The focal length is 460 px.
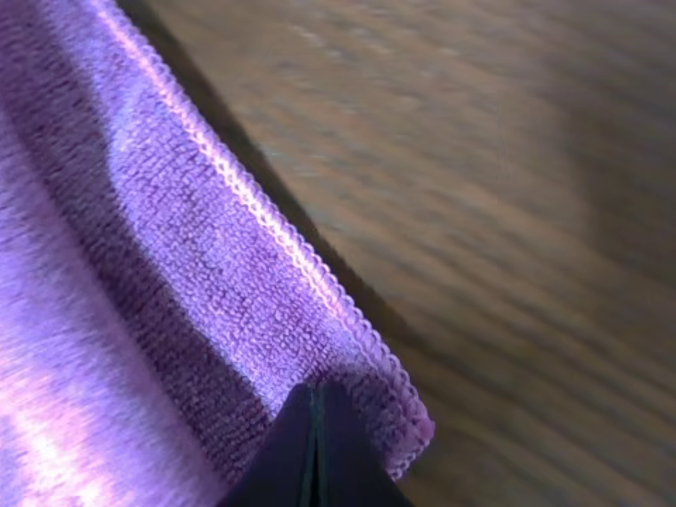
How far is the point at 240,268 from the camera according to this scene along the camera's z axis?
0.328ft

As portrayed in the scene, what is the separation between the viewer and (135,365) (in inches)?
3.85

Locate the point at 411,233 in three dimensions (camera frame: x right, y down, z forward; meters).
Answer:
(0.016, -0.004, 0.102)

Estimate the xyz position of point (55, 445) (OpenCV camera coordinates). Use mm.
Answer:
(-61, 41, 94)

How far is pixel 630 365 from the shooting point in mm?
100

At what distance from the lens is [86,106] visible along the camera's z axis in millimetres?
104

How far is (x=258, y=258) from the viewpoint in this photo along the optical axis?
0.327 ft

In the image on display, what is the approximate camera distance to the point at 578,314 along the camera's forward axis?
101 millimetres

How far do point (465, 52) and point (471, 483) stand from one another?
0.10 m

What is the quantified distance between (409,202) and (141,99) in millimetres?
66

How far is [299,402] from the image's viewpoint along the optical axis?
82 mm

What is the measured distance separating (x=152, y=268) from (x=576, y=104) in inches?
4.01

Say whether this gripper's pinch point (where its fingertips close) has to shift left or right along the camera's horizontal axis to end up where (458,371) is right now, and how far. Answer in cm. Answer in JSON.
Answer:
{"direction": "right", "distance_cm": 3.1}

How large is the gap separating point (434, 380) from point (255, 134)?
68 millimetres

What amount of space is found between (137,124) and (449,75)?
0.07 meters

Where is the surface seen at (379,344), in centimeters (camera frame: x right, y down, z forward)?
(0.9, 1.9, 9.7)

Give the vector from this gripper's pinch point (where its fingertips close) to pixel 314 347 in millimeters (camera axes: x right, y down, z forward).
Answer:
(0, -14, 3)

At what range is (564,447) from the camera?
3.90 inches

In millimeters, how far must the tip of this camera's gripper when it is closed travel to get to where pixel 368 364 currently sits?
16

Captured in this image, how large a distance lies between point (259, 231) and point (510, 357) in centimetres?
6.1

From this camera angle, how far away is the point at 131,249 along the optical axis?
10.1cm
